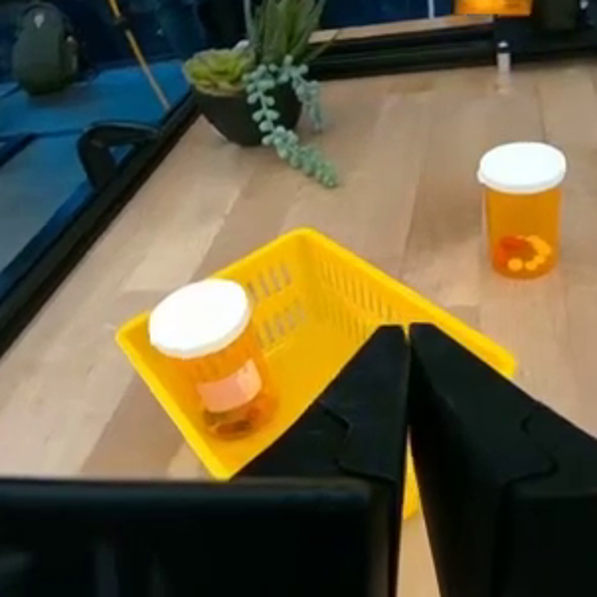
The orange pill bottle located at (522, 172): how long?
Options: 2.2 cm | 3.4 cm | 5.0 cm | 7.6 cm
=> 7.6 cm
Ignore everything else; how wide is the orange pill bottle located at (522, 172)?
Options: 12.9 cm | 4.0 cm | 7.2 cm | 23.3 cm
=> 4.0 cm
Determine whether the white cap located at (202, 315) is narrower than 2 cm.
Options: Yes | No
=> No
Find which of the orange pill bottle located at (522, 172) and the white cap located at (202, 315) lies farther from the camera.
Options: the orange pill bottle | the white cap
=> the orange pill bottle
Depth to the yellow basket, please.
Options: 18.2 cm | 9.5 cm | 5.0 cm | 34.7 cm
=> 34.7 cm
